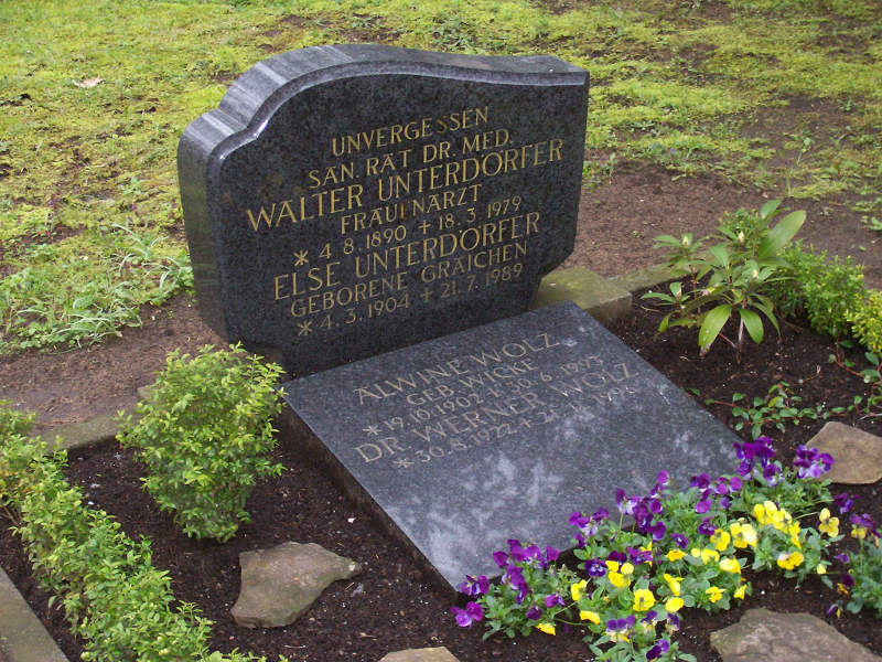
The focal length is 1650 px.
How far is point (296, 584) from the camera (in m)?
2.671
